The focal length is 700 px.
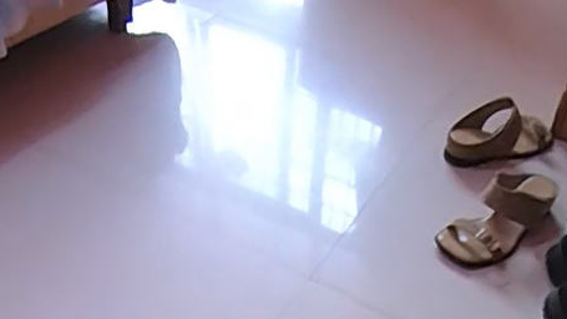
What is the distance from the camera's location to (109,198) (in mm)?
1327

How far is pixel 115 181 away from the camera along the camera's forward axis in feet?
4.41

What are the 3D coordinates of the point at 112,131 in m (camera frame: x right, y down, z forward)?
(-0.330, -0.054, 1.355)

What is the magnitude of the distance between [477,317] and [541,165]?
0.39 meters

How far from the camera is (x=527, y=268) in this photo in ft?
3.49

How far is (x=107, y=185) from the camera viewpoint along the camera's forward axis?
133.9 centimetres

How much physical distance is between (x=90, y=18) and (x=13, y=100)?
449 millimetres

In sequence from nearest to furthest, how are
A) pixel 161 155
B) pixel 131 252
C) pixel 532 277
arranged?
pixel 532 277 → pixel 131 252 → pixel 161 155

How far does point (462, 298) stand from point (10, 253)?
75.8 centimetres

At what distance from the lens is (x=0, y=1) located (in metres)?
1.20

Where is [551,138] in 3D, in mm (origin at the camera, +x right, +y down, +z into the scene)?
(517, -40, 1327)

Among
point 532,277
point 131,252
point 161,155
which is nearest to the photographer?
point 532,277

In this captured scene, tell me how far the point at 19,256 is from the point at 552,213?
0.92m

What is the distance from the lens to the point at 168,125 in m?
1.44

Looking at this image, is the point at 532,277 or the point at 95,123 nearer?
the point at 532,277

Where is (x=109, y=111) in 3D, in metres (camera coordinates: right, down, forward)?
(-0.339, -0.093, 1.362)

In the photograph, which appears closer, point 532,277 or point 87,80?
point 532,277

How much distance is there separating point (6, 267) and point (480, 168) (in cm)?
85.0

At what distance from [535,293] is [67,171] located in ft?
2.75

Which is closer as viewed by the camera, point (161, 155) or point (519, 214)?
point (519, 214)

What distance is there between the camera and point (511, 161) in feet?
4.11

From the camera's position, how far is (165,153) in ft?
4.68

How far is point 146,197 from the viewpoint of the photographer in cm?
136.1
